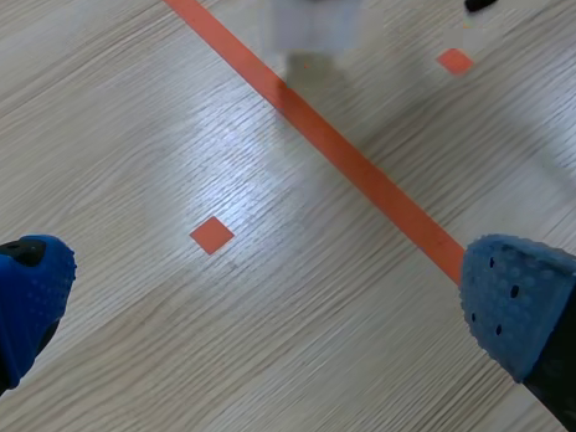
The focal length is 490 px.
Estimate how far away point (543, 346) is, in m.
0.08
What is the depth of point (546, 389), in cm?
8.3
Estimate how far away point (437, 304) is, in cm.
27.9
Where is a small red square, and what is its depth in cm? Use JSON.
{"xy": [212, 234], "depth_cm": 30.6}
